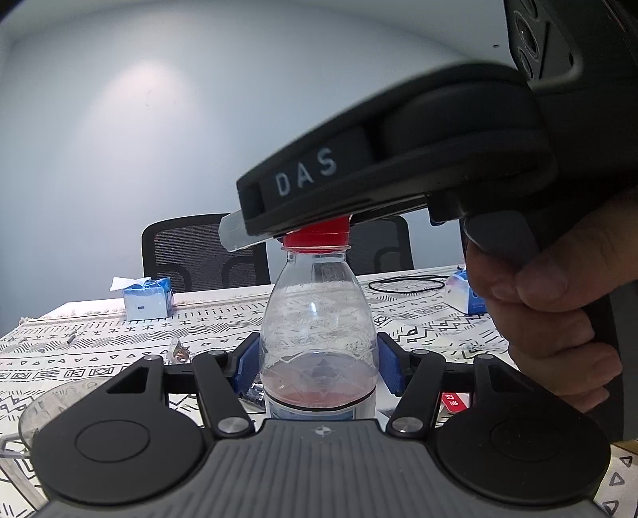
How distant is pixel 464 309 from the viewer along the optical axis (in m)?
0.520

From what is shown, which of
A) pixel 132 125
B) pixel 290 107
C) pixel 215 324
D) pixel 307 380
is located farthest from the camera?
pixel 290 107

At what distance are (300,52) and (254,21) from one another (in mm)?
380

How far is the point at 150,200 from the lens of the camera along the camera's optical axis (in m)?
1.331

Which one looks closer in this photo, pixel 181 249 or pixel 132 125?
pixel 181 249

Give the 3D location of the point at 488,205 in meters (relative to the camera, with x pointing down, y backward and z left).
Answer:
(-0.020, -0.082, -0.053)

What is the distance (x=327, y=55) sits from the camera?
1534 millimetres

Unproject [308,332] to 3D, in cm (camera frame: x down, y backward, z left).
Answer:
(2.6, -11.9, 0.5)

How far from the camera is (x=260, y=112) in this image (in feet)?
4.829

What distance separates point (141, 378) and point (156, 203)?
1.538 meters

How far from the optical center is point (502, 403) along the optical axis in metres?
0.064

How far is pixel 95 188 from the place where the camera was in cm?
117.4

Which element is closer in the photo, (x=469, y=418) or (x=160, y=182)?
(x=469, y=418)

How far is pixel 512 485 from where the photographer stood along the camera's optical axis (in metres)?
0.037

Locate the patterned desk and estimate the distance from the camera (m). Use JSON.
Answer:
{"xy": [100, 339], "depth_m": 0.413}

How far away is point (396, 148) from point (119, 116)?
172.7 cm

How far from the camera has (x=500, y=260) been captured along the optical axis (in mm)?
94

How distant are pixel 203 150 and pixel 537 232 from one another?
160.7cm
